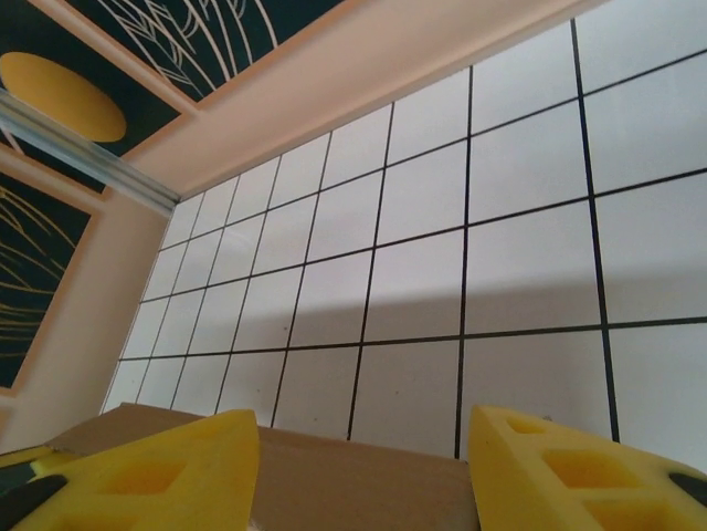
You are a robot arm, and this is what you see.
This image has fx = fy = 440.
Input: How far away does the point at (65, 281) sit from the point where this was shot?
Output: The camera sees the point at (65, 281) at a depth of 28.6 in.
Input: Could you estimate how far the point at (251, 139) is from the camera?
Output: The range from the camera to the point at (251, 139) is 26.9 in.
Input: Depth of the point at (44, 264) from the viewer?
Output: Along the camera's viewing axis, the point at (44, 264) is 27.8 in out.
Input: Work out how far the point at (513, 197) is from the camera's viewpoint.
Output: Along the camera's viewing axis, the point at (513, 197) is 14.2 in out.
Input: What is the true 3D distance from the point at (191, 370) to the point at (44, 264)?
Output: In the real scene, the point at (191, 370) and the point at (44, 264) are separated by 14.1 in, point to point.
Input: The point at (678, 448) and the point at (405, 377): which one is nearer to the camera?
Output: Measured from the camera, the closer of the point at (678, 448) and the point at (405, 377) is the point at (678, 448).
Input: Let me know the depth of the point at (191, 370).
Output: In this image, the depth of the point at (191, 370) is roughly 22.1 in.
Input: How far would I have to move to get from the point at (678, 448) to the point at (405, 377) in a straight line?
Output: The distance from the point at (678, 448) to the point at (405, 377) is 7.1 in.
